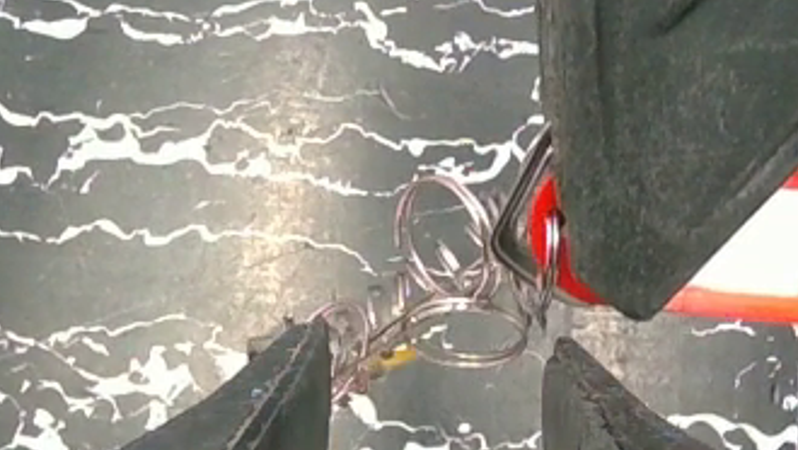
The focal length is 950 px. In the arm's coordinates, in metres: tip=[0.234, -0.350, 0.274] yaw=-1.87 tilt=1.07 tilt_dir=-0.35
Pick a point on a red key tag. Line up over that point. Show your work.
Red key tag: at (784, 272)
Spot straight below the gripper: (378, 394)
Gap right in the image ≈ 0.044 m
Gap up in the image ≈ 0.008 m
Image right, in the arm's axes = (cos(yaw), sin(yaw)) = (cos(-1.87), sin(-1.87)) = (-0.295, -0.956)
Image up, in the arm's axes = (-sin(yaw), cos(yaw)) = (0.956, -0.295)
Move = gap right × image right + gap up × image up = 0.044 × (-0.295, -0.956) + 0.008 × (0.956, -0.295) = (-0.005, -0.044) m
Target = tip + move = (0.234, -0.350) + (-0.005, -0.044) = (0.229, -0.394) m
Distance to move = √((-0.005)² + (-0.044)²) = 0.044 m
Lined up before moving (within 0.02 m)? 0.044 ≥ 0.02, so no
